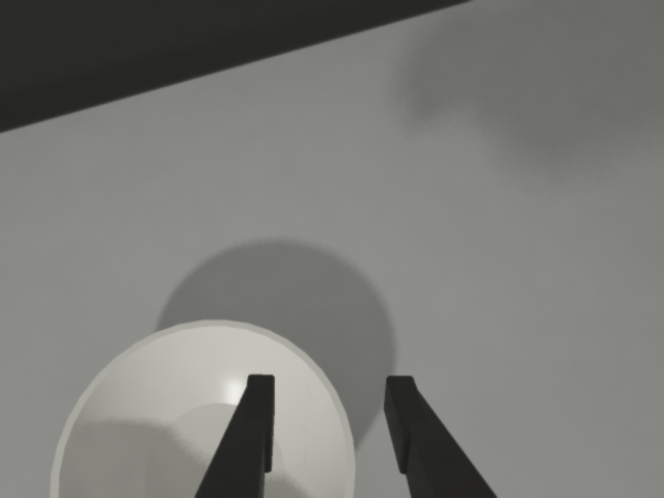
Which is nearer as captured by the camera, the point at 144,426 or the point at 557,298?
the point at 144,426

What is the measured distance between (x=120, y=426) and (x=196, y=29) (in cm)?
53.3

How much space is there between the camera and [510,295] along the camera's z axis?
27.8 centimetres

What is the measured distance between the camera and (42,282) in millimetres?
257

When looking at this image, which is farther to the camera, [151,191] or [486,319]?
[151,191]

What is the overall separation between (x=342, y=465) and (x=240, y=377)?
62 millimetres

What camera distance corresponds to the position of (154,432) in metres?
0.216

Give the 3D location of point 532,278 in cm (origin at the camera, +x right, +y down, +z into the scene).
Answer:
(10.8, 1.6, 28.4)

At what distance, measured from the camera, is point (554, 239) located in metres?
0.301

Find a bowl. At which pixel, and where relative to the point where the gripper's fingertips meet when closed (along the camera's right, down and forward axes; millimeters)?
[188, 410], offset (-64, 37, 96)

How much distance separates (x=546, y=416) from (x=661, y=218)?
15.2 centimetres

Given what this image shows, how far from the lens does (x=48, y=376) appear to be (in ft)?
0.757

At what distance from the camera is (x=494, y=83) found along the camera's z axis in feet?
1.225

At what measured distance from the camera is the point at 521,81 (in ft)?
1.236

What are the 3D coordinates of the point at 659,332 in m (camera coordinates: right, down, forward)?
(0.166, 0.043, 0.273)

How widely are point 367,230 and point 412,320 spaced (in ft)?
0.193

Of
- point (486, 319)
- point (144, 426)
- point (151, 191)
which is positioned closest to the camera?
point (144, 426)

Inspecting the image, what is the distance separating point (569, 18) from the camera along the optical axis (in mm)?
425
